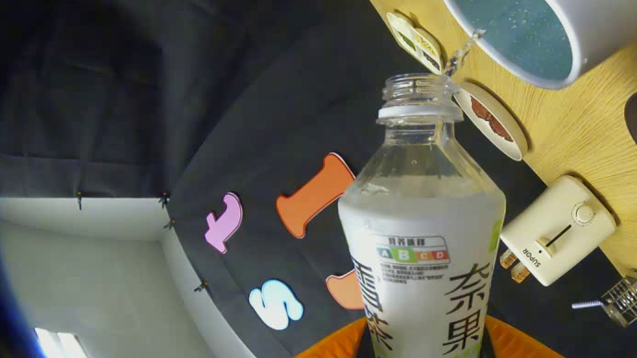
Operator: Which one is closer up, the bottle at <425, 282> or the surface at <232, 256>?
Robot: bottle at <425, 282>
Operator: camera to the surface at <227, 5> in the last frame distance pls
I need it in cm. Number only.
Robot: 87.7
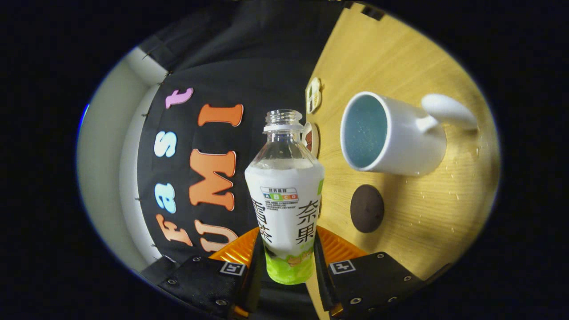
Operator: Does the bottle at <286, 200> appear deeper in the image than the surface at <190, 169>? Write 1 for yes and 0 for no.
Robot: 0
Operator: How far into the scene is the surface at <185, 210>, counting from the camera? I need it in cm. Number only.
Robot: 66.3
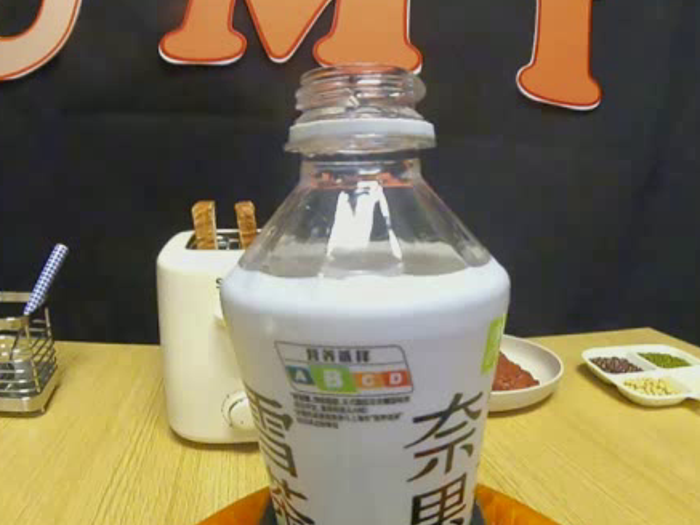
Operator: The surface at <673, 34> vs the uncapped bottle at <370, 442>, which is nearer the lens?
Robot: uncapped bottle at <370, 442>
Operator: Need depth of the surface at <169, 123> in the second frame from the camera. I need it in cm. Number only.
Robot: 69.4
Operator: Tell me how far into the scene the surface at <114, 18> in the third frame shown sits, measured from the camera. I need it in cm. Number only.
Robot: 54.4
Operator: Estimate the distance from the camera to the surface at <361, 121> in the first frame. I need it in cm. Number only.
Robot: 82.2
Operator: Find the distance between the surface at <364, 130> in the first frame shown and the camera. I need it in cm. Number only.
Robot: 81.1
